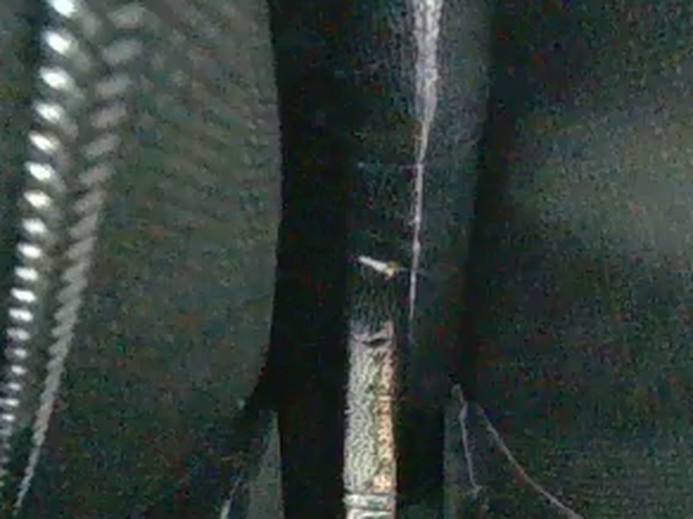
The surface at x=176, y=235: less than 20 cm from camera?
yes

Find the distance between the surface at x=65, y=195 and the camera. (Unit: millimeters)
73 mm

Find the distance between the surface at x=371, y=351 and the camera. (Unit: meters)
0.117 m

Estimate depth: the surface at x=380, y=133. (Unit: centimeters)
10.6 cm

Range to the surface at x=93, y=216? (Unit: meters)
0.077 m

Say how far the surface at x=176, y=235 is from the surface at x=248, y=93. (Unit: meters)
0.015 m

